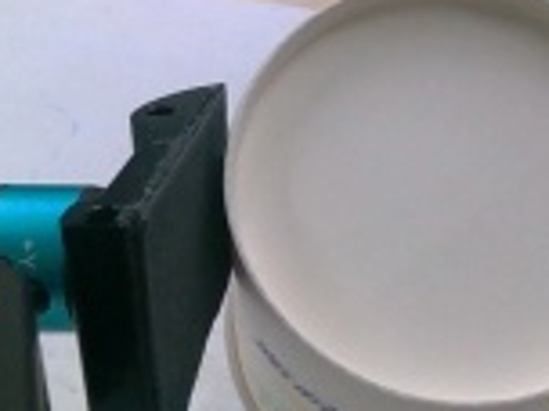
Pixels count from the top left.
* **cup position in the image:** 446,246
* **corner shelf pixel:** no corner shelf visible
